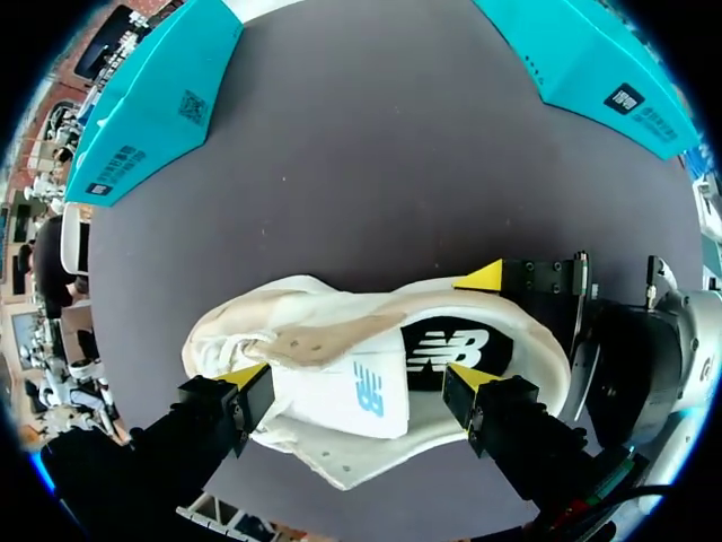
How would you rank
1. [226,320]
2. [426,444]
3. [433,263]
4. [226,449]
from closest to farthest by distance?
[226,449] → [426,444] → [226,320] → [433,263]

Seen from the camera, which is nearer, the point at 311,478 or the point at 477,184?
the point at 477,184

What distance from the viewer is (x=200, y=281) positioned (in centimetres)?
22.7

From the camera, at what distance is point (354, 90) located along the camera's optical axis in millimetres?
188

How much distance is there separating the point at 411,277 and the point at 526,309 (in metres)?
0.093

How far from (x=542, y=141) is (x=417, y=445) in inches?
10.97

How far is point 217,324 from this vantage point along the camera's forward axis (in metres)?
0.156

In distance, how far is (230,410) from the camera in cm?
6.4

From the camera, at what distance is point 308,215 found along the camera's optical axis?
20.1cm

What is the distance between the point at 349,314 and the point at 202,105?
0.319 meters

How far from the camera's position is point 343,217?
0.642 feet

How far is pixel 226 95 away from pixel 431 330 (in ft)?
1.214

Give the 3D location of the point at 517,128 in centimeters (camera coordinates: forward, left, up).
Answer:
(16.2, -15.5, 14.6)

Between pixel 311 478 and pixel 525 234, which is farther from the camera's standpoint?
pixel 311 478

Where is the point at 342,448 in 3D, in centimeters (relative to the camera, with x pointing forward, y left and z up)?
(10.2, 0.9, -9.1)

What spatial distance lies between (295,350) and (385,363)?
41 millimetres

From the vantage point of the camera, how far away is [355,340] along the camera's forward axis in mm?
93

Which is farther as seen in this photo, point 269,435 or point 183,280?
point 183,280

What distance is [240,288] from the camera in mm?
217

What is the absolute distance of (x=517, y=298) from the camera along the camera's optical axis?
12.7 cm

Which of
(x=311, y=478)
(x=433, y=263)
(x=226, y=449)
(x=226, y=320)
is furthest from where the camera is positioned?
(x=311, y=478)

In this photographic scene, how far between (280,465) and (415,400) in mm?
228

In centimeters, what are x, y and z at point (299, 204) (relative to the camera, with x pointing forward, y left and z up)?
(20.2, 5.3, 6.4)
